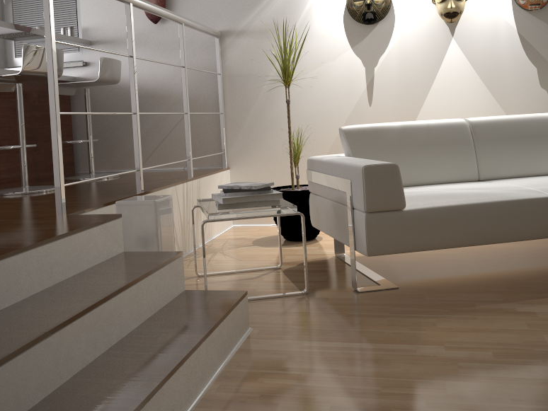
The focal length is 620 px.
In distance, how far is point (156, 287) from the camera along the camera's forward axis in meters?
2.18

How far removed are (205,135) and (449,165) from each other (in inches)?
80.3

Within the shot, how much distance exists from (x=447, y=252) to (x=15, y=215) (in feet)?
7.43

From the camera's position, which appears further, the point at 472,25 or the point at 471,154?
the point at 472,25

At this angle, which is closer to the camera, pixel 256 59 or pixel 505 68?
pixel 505 68

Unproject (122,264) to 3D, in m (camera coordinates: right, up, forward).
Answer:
(-0.55, -0.21, 2.26)

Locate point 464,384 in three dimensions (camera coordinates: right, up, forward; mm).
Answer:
(544, -506, 1866)

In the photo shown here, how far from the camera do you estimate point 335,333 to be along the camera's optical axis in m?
2.33

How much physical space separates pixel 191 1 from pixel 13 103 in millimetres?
1519

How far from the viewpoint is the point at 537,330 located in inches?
89.1

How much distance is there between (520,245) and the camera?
362cm

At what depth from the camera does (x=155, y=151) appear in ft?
15.9

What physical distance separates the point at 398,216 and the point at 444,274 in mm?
567

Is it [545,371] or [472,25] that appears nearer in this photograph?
[545,371]

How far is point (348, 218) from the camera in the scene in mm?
2839

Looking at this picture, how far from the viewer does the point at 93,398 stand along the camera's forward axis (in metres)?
1.52

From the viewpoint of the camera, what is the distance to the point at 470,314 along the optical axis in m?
2.47

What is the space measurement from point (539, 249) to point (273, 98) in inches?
82.4

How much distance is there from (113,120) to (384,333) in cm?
329

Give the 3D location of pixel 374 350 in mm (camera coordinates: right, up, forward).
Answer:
(335, -478, 2152)

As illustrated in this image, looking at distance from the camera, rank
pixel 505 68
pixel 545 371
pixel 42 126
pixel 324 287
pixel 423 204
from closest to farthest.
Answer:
pixel 545 371
pixel 423 204
pixel 324 287
pixel 505 68
pixel 42 126

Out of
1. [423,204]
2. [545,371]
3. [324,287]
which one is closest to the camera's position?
[545,371]

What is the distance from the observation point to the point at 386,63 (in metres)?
4.37
